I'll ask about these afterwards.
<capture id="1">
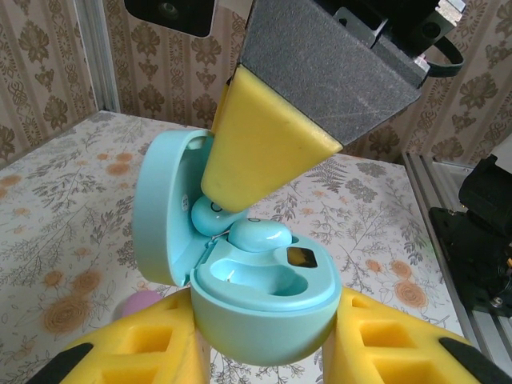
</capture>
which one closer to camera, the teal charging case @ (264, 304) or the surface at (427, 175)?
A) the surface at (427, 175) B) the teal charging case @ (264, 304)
B
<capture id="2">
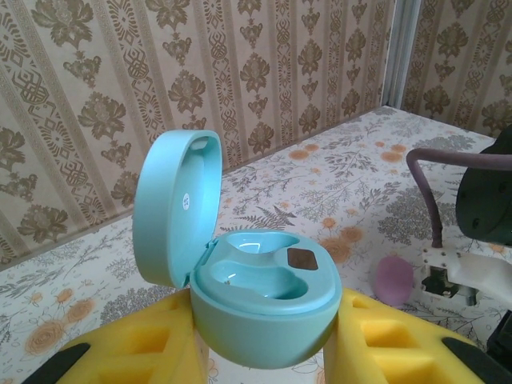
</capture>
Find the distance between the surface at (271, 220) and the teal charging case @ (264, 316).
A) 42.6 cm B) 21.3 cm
A
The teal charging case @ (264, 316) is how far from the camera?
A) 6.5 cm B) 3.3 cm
A
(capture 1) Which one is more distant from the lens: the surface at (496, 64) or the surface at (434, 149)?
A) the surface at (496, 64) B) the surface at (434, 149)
B
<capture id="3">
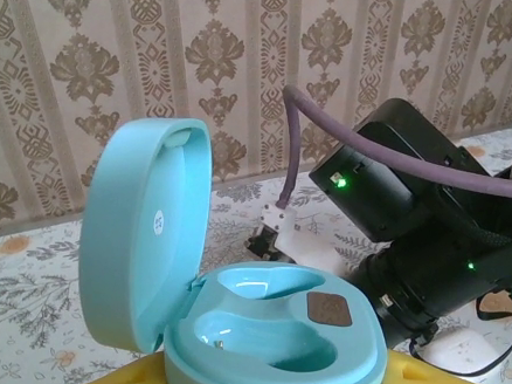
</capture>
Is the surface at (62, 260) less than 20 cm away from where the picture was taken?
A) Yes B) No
B
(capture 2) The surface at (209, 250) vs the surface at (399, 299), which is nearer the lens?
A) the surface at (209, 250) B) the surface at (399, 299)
A
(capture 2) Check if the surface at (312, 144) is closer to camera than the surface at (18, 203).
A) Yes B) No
B
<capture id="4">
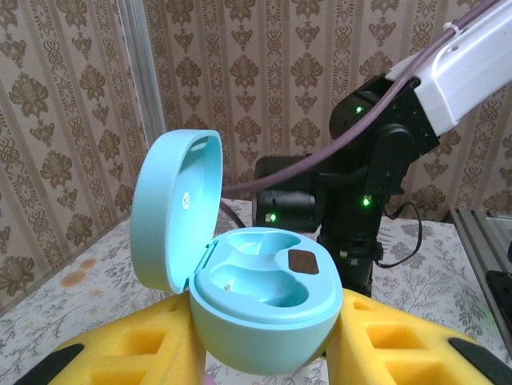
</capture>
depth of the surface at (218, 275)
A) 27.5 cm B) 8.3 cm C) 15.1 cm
B
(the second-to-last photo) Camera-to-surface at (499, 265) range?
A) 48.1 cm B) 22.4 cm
B
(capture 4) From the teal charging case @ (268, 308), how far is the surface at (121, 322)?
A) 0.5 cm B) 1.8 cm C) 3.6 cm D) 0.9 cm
C
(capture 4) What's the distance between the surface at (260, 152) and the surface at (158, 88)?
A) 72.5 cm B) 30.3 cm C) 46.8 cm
B
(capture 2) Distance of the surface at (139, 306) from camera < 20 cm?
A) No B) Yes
A
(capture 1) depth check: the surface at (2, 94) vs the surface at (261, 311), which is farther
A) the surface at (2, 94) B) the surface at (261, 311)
A
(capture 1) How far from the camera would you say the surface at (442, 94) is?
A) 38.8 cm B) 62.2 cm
B
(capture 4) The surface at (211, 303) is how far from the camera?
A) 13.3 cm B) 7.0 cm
B
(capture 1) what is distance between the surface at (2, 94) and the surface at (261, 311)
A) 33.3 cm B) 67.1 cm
B
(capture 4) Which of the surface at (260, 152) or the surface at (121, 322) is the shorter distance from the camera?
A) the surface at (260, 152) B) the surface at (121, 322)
B
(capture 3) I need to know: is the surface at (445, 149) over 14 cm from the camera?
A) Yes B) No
A
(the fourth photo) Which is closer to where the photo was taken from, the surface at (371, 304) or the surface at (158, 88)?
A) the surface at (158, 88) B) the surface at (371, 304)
B
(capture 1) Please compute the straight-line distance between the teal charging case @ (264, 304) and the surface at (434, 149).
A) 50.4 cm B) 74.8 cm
B
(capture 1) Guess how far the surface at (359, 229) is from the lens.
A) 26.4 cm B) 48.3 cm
B
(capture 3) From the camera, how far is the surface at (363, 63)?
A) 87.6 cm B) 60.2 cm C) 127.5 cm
B
